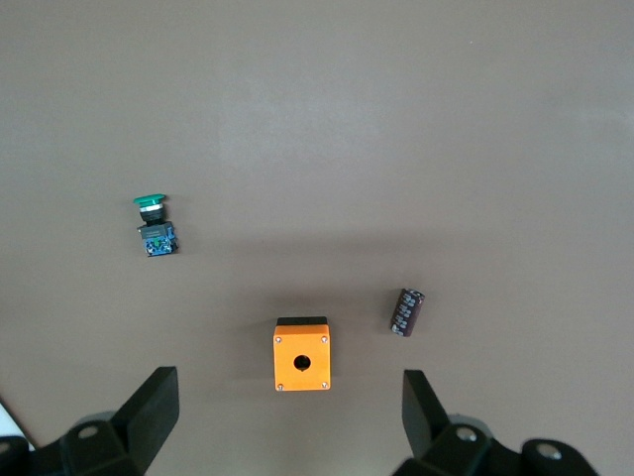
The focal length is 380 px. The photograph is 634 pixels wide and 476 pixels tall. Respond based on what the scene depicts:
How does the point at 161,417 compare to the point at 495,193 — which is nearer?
the point at 161,417

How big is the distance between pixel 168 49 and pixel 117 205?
215 mm

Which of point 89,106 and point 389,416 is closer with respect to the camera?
point 89,106

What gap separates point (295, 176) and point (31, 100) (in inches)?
13.87

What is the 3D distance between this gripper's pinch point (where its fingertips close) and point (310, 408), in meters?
0.46

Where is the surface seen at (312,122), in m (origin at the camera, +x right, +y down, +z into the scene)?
(-0.009, -0.154, 0.504)

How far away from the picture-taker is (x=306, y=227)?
528 millimetres

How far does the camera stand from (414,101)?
50.4 centimetres

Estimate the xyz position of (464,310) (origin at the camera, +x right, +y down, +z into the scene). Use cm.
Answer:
(21.1, 10.4, 55.7)

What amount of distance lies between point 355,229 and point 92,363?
42.7 centimetres

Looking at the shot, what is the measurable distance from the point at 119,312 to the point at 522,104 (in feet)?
2.05

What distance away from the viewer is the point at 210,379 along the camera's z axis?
1.849 ft

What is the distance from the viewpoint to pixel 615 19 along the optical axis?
0.49 meters

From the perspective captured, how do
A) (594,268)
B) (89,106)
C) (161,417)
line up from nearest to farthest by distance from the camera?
(161,417) < (89,106) < (594,268)

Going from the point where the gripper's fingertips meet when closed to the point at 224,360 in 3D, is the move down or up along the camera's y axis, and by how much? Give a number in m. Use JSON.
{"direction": "down", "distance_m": 0.117}

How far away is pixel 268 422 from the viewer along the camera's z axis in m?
0.58

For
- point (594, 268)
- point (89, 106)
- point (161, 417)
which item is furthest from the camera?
point (594, 268)

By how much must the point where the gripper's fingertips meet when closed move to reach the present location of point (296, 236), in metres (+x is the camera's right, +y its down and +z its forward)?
(-0.021, -0.064, 0.366)

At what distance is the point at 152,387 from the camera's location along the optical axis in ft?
0.43

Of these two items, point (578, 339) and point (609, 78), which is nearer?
point (609, 78)

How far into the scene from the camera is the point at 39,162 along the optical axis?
0.50 meters

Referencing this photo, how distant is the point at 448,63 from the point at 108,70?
0.44m

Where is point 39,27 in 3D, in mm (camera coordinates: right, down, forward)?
(-349, -264, 474)

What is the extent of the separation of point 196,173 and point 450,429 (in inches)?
18.63

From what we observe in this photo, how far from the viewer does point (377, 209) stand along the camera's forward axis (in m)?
0.53

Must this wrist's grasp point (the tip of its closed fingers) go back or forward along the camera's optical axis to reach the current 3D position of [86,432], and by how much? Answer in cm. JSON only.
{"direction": "back", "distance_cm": 5.9}

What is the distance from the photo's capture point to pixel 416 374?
0.457 ft
